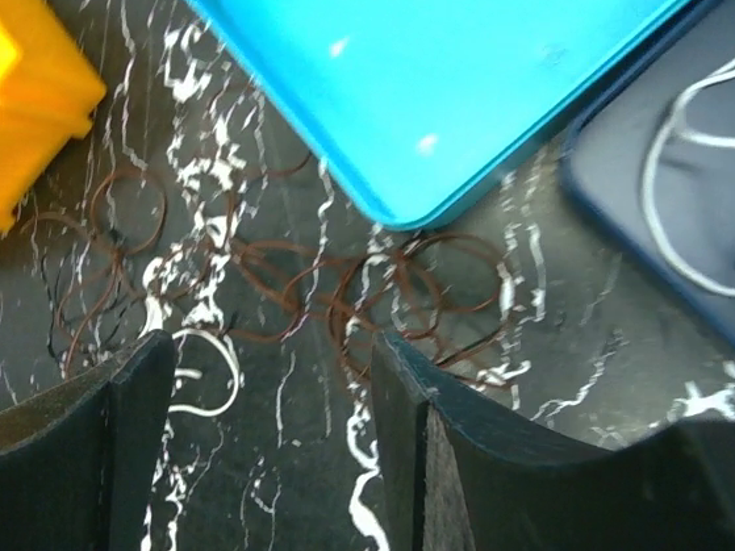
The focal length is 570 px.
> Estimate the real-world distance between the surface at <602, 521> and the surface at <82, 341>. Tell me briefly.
Approximately 36.1 centimeters.
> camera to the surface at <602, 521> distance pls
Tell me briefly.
Estimated at 4.6 centimeters.
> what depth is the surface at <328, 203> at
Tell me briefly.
The camera is 29.3 centimeters from the surface at <328, 203>.
